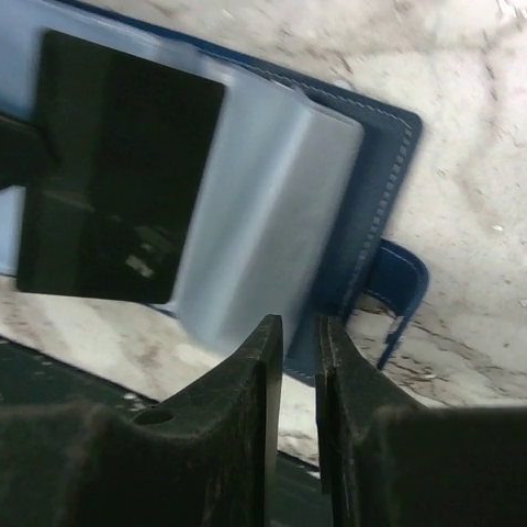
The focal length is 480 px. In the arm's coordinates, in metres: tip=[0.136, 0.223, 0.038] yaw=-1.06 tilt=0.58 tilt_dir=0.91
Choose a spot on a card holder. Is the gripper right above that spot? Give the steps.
Card holder: at (365, 262)
Going straight down, the gripper lands at: (318, 295)
Error right in the image ≈ 0.015 m
Error up in the image ≈ 0.013 m
Image right, in the arm's axes = (cos(yaw), sin(yaw)) = (cos(-1.06), sin(-1.06)) = (0.489, -0.872)
Image up, in the arm's axes = (-sin(yaw), cos(yaw)) = (0.872, 0.489)
Move = error right × image right + error up × image up = 0.015 × (0.489, -0.872) + 0.013 × (0.872, 0.489) = (0.019, -0.007) m
New position = tip + move = (0.136, 0.223) + (0.019, -0.007) = (0.155, 0.216) m
Length of the move = √(0.019² + (-0.007)²) = 0.02025 m
Lined up (within 0.02 m)? 0.02025 ≥ 0.02, so no
